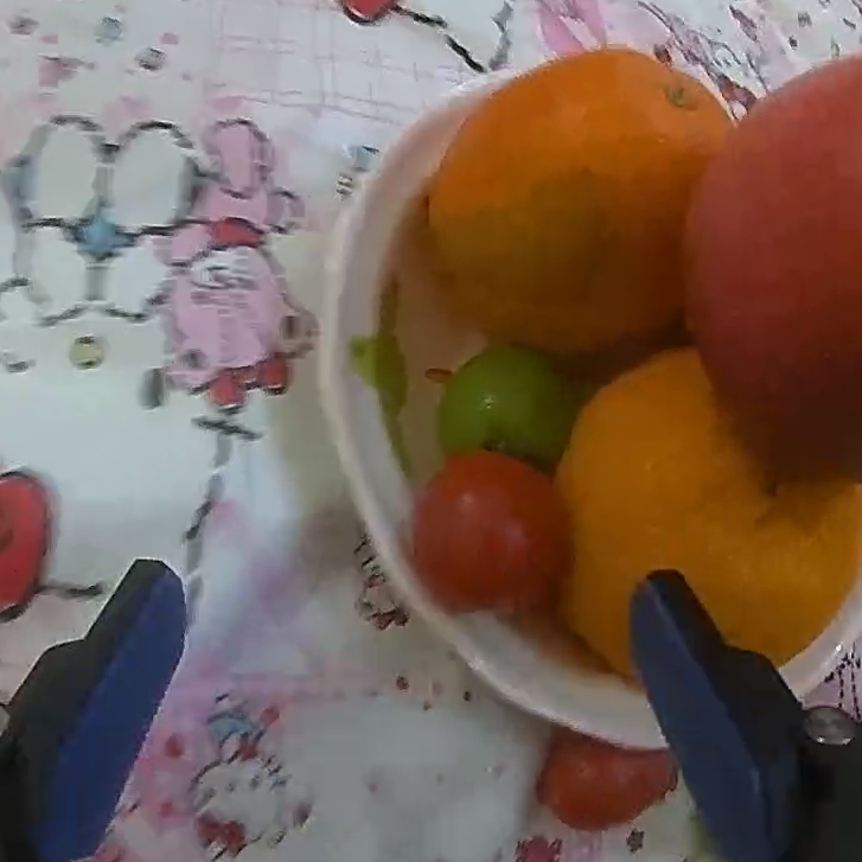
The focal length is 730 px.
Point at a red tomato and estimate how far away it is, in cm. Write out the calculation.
Pixel: (489, 523)
Edge pixels: (412, 528), (569, 534)
Size in pixels = sqrt((569 - 412)^2 + (534 - 528)^2) = 157 px
Actual size: about 3.3 cm
Distance from the camera = focal length * actual size / size in pixels = 730 * 3.3 / 157 = 15.3 cm
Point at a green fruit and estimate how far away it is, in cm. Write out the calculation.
Pixel: (502, 400)
Edge pixels: (443, 394), (575, 416)
Size in pixels = sqrt((575 - 443)^2 + (416 - 394)^2) = 134 px
Actual size: about 3.2 cm
Distance from the camera = focal length * actual size / size in pixels = 730 * 3.2 / 134 = 17.4 cm
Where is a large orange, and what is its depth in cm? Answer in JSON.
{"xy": [567, 180], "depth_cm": 14.5}
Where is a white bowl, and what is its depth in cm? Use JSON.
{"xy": [541, 666], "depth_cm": 15.6}
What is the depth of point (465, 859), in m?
0.154
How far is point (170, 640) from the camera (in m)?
0.108
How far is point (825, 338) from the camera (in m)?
0.099
